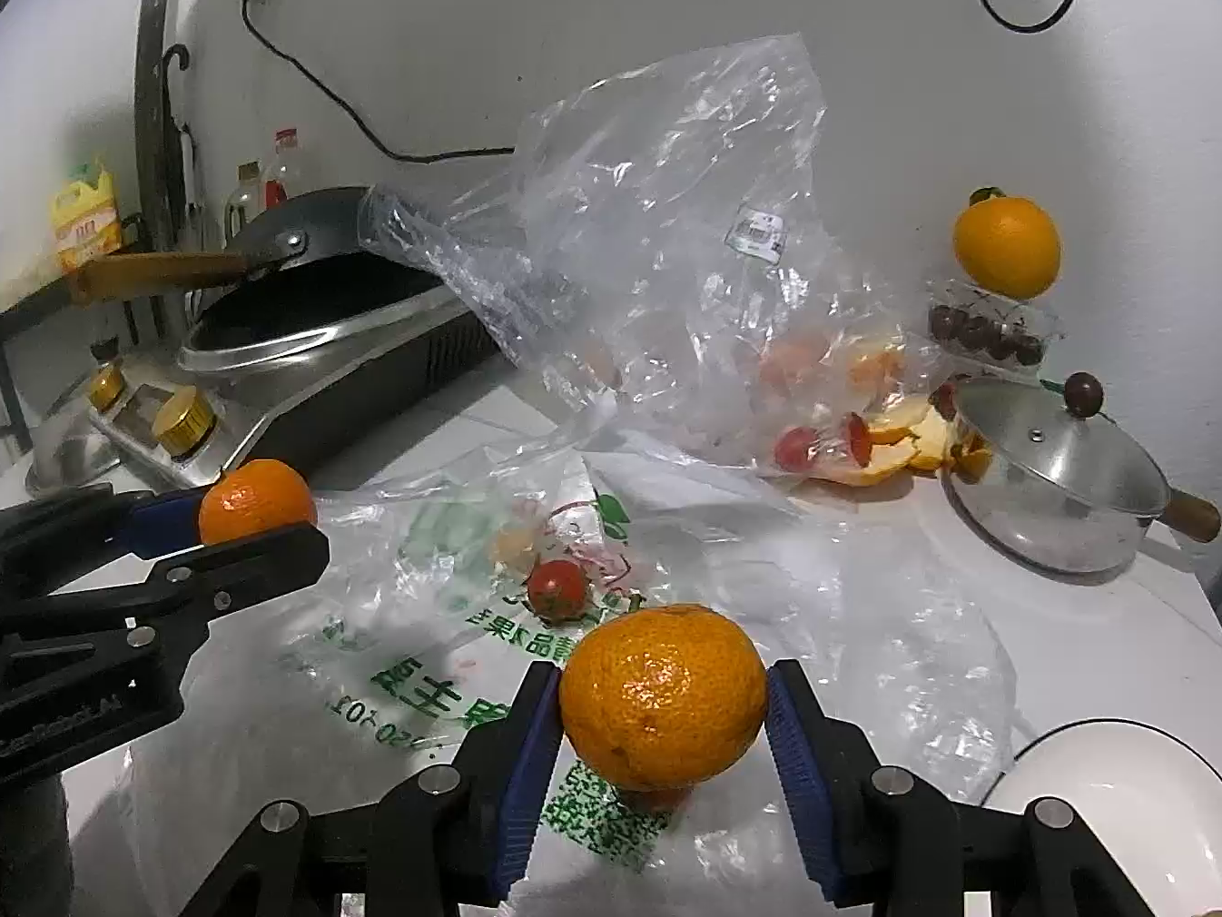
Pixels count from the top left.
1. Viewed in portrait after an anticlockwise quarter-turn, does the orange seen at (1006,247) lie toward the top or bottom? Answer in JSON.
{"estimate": "top"}
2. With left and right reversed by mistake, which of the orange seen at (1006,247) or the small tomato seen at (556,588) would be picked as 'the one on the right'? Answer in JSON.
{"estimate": "the small tomato"}
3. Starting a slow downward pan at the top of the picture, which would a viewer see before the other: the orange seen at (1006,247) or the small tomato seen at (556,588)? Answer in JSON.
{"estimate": "the orange"}
